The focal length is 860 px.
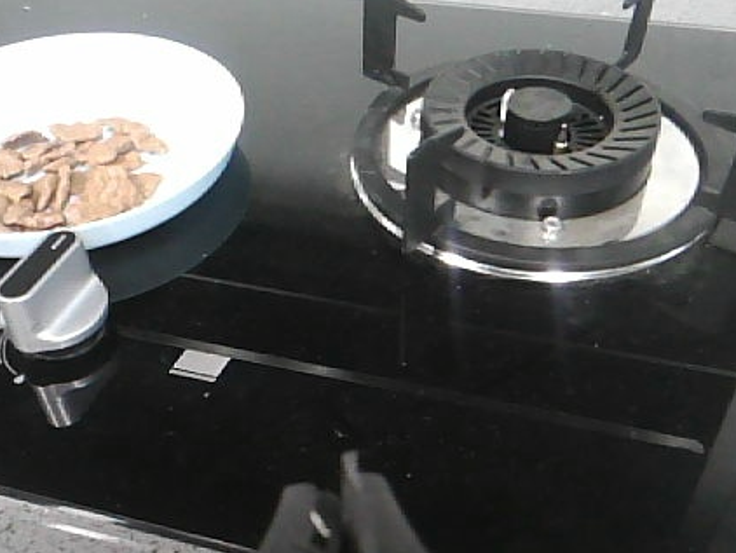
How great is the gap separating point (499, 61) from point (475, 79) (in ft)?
0.066

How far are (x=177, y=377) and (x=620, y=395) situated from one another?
0.547 feet

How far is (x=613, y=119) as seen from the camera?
16.14 inches

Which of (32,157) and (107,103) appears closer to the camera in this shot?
(32,157)

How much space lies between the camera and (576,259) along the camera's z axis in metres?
0.365

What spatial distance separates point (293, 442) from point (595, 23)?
14.99 inches

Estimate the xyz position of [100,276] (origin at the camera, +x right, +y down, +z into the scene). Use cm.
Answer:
(-11.7, 0.0, 37.0)

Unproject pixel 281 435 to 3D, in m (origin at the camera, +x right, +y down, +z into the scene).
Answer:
(-0.031, 0.057, 0.307)

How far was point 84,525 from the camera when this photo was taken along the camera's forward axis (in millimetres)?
283

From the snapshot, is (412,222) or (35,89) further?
(35,89)

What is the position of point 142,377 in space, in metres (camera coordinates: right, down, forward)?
(-0.087, 0.039, 0.327)

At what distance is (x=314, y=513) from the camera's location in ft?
0.327

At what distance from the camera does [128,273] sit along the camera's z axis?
0.372 m

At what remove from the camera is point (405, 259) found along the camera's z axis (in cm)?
38.0

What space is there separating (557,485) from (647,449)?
0.122 ft

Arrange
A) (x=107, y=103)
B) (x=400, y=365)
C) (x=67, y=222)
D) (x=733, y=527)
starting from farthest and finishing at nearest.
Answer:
(x=107, y=103)
(x=67, y=222)
(x=400, y=365)
(x=733, y=527)

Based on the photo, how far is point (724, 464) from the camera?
0.982 feet

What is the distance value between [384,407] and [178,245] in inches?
5.19

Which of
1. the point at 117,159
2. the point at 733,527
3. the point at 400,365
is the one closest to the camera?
the point at 733,527

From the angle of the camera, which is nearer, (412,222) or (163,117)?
(412,222)

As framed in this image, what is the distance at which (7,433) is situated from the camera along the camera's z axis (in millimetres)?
308

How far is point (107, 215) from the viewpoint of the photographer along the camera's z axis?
37.9cm

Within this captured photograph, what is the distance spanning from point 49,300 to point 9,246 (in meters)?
0.055
